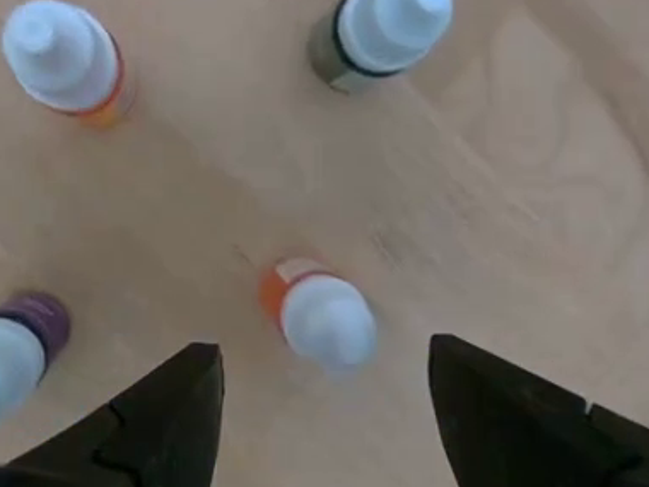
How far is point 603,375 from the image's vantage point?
0.507 ft

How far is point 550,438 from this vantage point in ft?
0.225

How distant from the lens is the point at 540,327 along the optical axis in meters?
0.148

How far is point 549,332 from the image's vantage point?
149mm

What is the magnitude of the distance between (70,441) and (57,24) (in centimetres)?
5.8

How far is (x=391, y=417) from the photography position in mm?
142

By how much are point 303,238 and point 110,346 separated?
52 mm

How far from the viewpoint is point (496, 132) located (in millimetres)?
141

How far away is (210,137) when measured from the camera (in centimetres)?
12.6

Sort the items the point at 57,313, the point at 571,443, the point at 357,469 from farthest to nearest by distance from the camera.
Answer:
the point at 357,469 > the point at 57,313 > the point at 571,443

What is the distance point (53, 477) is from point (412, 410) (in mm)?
115

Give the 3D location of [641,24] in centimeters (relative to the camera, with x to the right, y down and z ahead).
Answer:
(7.8, -5.4, 14.5)

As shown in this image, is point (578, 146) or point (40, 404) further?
point (578, 146)

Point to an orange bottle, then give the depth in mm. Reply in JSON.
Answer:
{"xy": [318, 315], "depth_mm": 100}

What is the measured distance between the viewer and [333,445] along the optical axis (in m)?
0.139

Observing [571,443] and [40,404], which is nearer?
[571,443]

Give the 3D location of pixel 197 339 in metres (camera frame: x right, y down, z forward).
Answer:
(-0.031, 0.023, 0.129)

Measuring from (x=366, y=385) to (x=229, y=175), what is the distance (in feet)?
0.204
